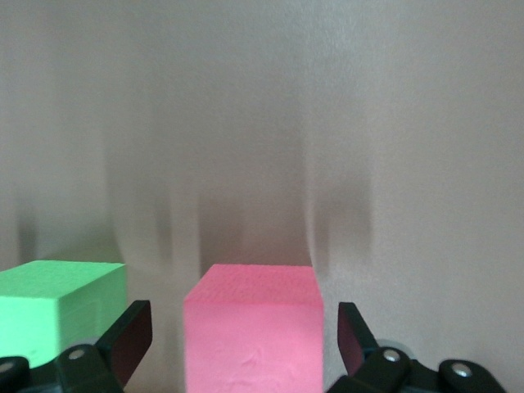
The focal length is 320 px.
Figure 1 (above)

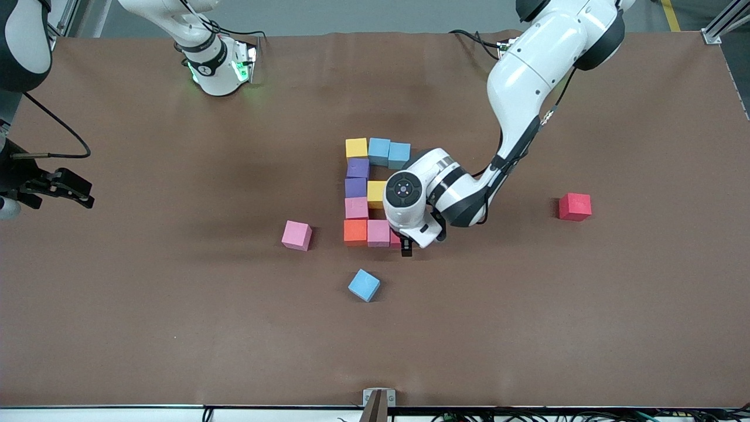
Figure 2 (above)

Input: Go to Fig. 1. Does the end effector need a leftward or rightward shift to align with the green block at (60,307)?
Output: left
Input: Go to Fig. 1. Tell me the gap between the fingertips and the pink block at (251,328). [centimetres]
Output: roughly 4.1 centimetres
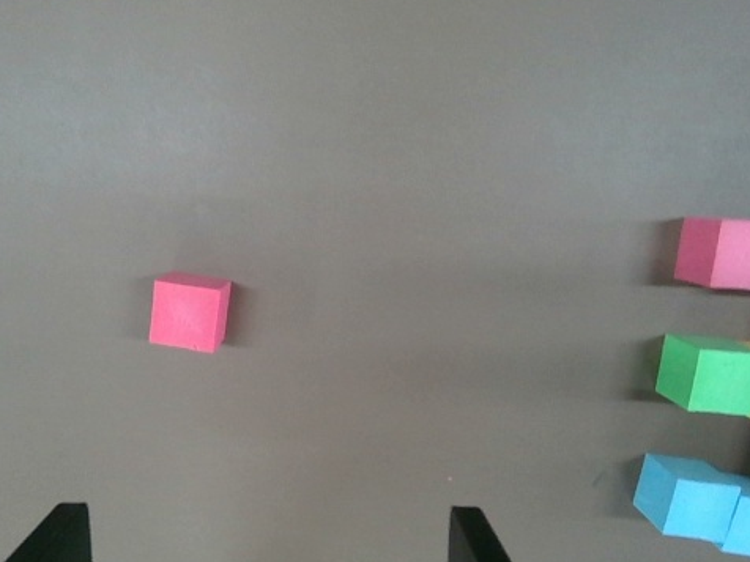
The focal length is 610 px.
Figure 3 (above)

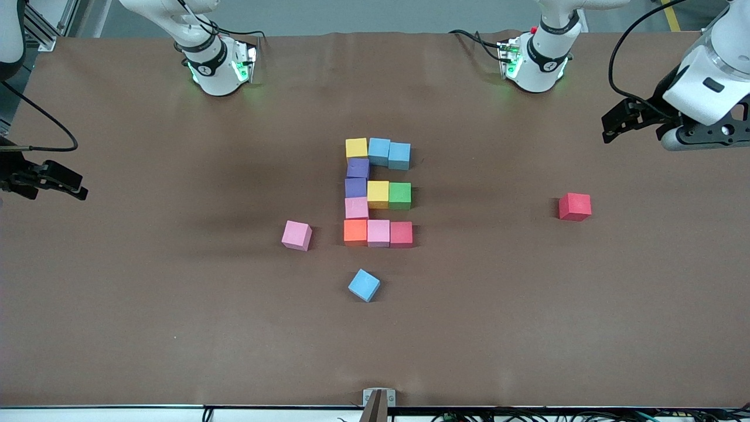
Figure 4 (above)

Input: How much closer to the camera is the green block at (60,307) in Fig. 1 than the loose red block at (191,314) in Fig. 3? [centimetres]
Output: 41.6 centimetres
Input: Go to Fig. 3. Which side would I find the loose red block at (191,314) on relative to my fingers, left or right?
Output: left
